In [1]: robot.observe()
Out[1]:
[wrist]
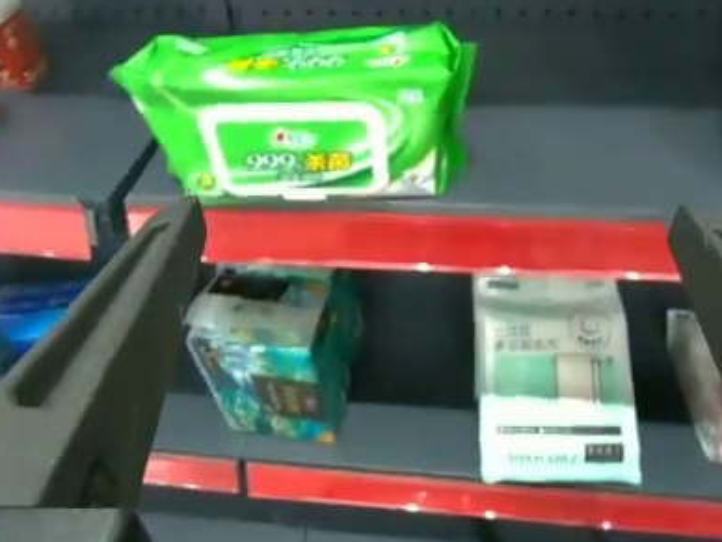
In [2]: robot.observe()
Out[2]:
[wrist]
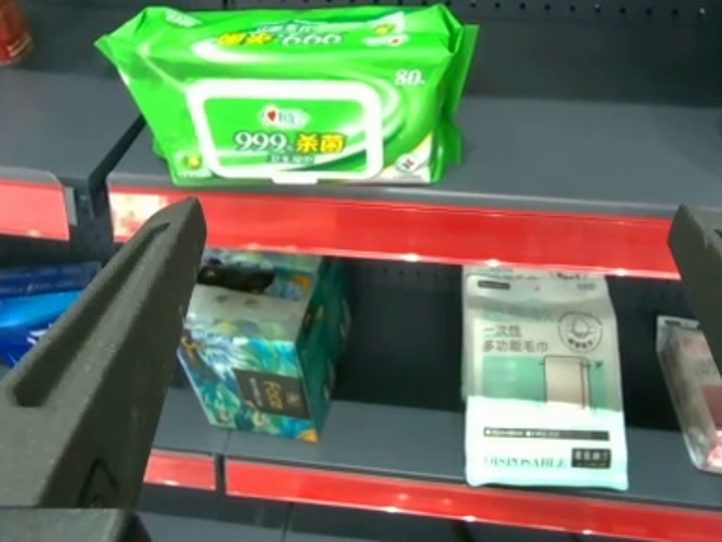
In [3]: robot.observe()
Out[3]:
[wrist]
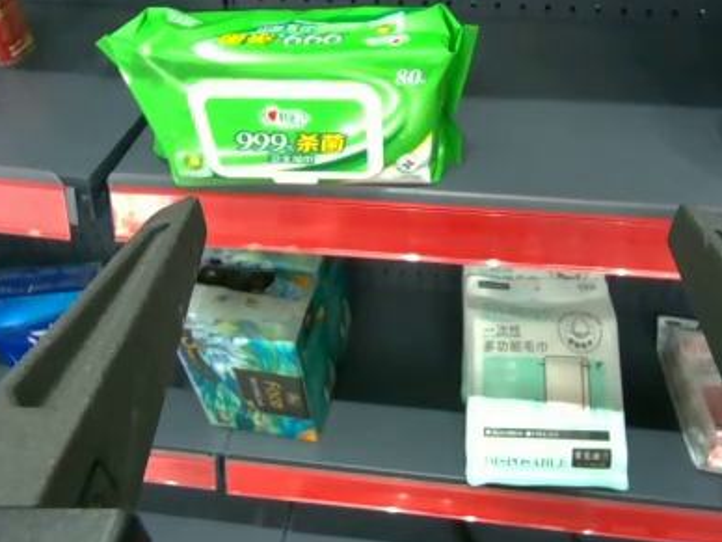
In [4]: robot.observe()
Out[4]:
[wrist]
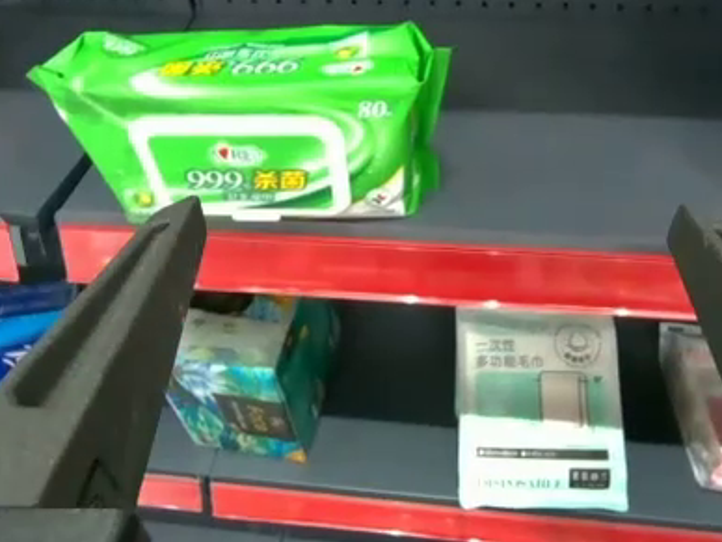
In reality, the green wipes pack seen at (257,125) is 10.5 centimetres wide.
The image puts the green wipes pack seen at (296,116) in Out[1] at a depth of 36.1 centimetres.
